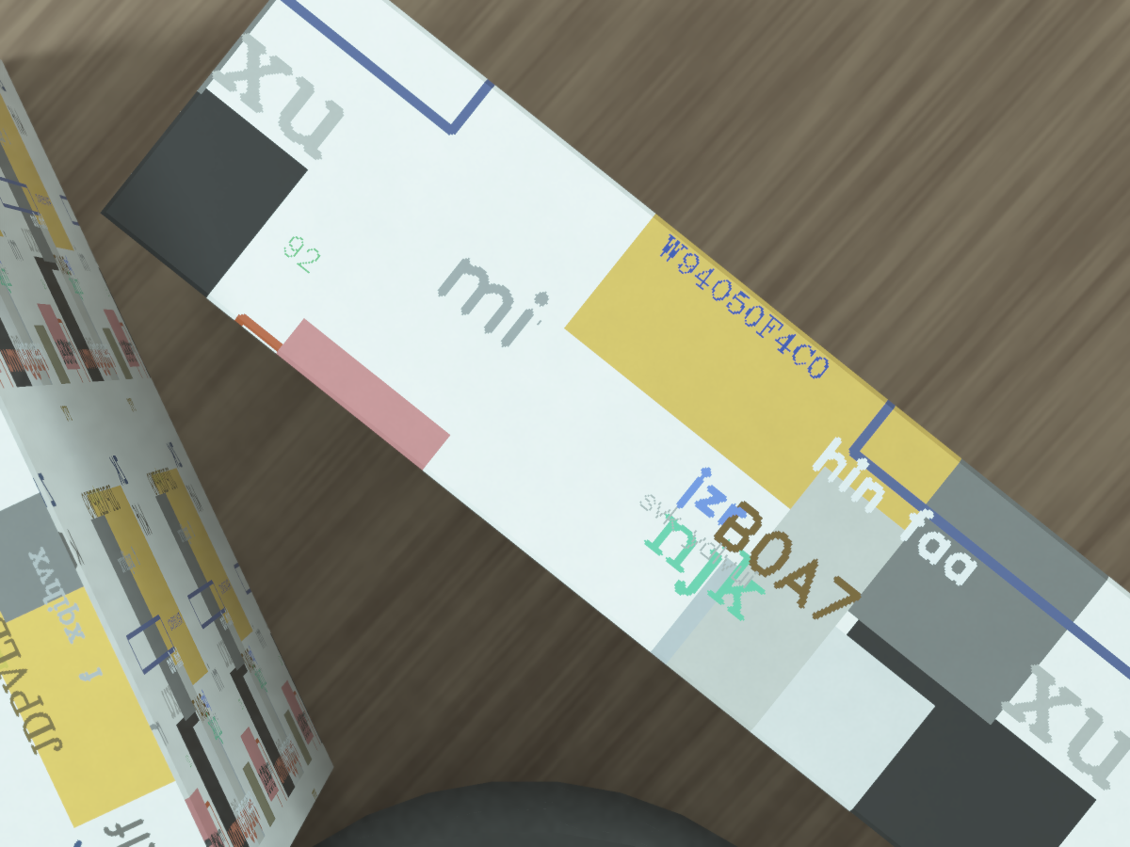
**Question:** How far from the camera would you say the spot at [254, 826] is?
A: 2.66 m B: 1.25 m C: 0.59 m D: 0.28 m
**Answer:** C

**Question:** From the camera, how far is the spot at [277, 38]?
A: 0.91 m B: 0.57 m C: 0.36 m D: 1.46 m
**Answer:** B

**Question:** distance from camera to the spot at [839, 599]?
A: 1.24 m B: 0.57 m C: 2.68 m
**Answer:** B

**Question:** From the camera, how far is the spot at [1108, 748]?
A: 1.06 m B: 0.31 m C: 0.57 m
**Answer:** C

